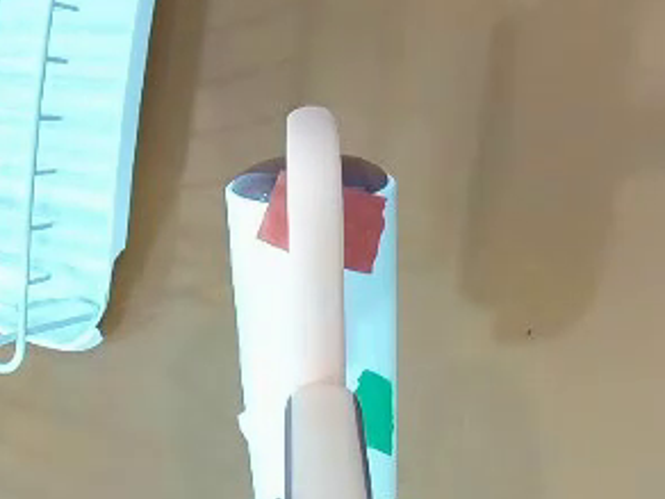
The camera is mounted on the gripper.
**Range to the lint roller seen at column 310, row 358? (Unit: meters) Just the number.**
0.186

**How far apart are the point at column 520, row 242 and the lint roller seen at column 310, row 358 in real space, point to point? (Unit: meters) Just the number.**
0.178

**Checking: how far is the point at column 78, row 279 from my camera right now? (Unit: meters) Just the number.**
0.402

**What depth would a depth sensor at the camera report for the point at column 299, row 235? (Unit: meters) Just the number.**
0.190

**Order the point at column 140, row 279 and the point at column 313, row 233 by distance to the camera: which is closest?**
point at column 313, row 233

